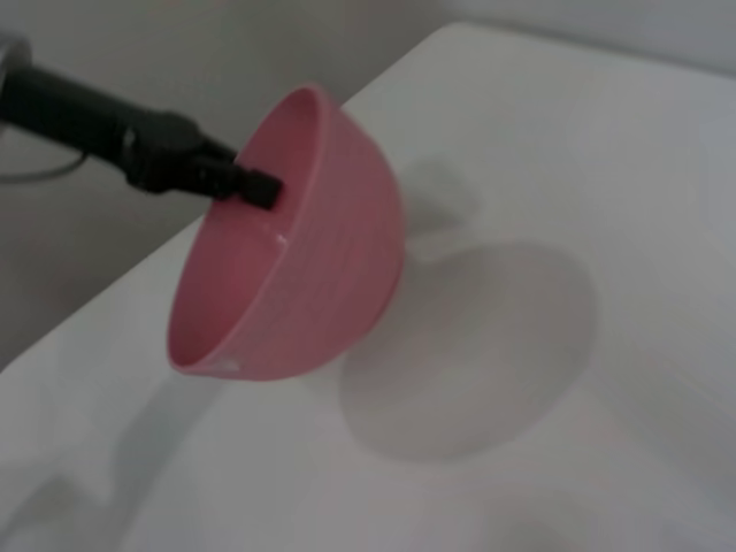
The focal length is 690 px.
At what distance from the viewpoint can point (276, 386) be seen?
47.6cm
